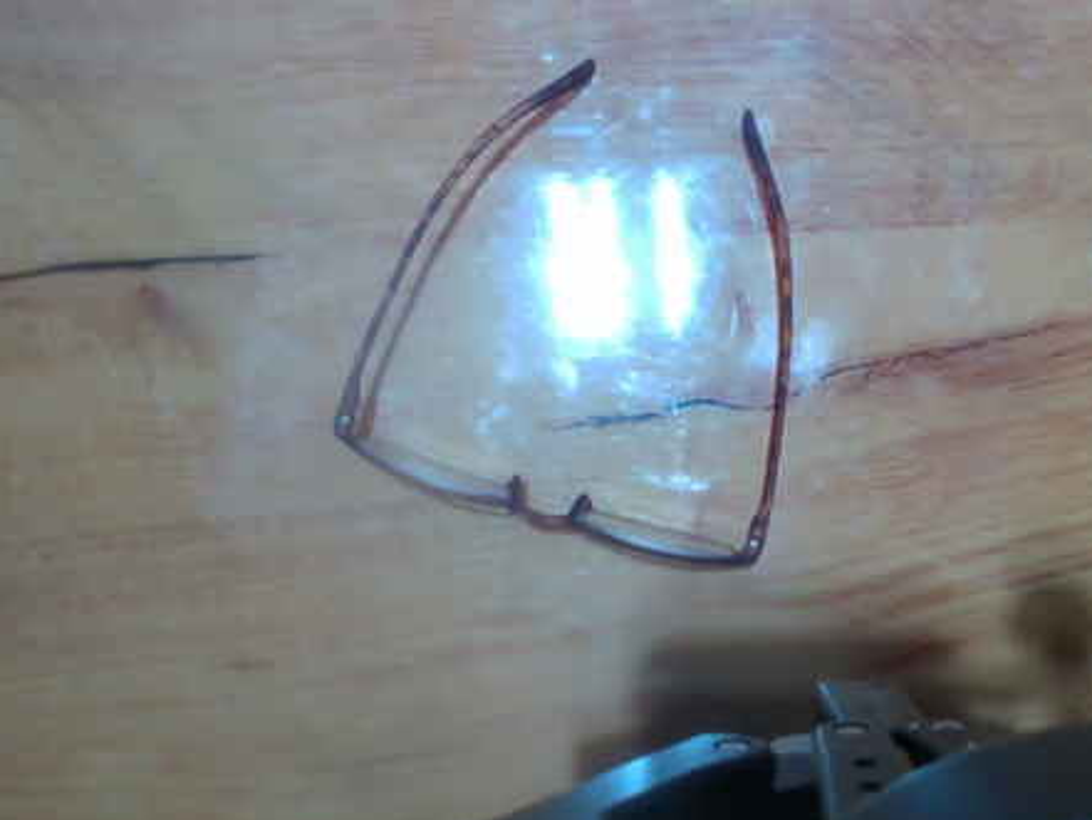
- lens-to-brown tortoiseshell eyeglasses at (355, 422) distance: 0.353 meters.
